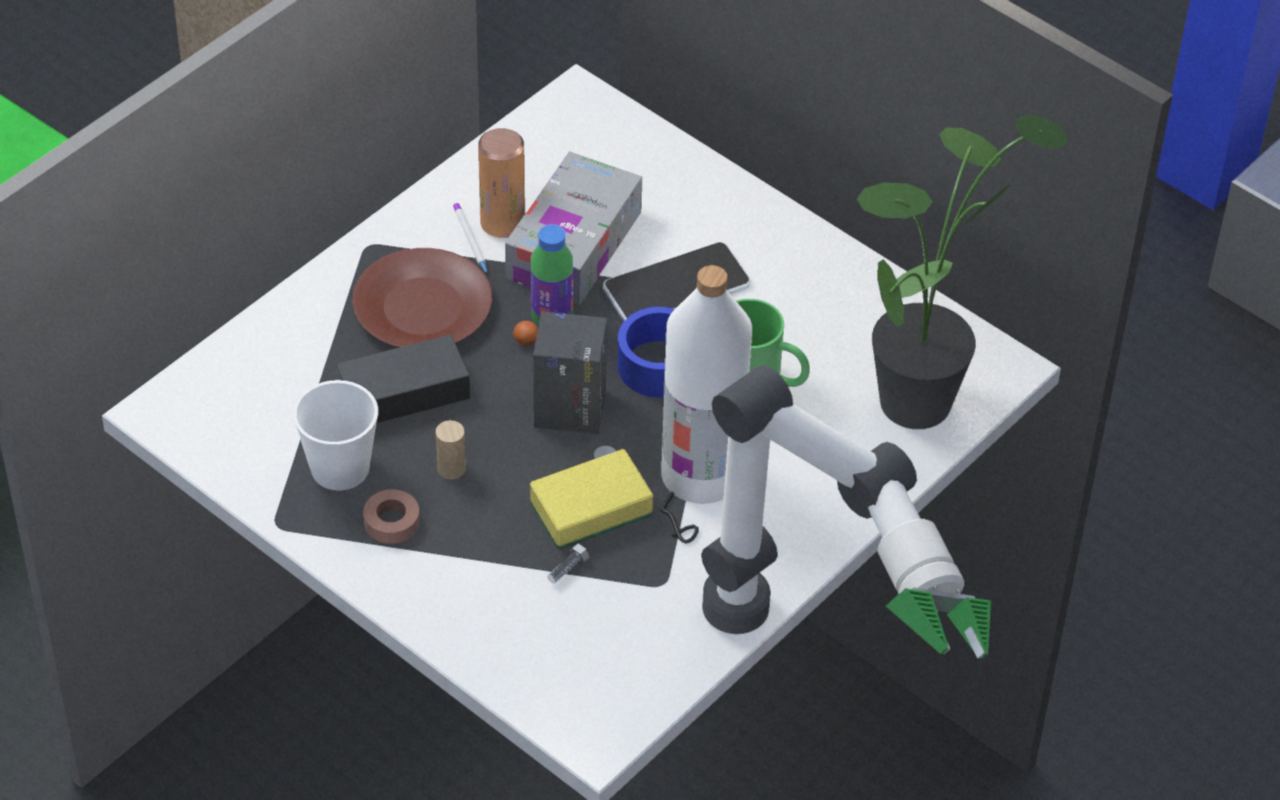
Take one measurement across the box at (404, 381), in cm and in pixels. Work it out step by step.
True size ≈ 7.4 cm
Endpoints: (396, 349), (412, 413)
Apparent size = sqrt((412 - 396)^2 + (413 - 349)^2) = 66 px
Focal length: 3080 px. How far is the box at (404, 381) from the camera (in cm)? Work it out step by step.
Distance = focal length * true size / apparent size = 3080 * 7.4 / 66 = 345.3 cm
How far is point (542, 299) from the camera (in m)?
3.46
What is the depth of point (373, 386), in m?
3.37
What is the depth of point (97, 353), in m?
3.64
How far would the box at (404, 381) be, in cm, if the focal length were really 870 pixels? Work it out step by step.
Distance = focal length * true size / apparent size = 870 * 7.4 / 66 = 97.5 cm
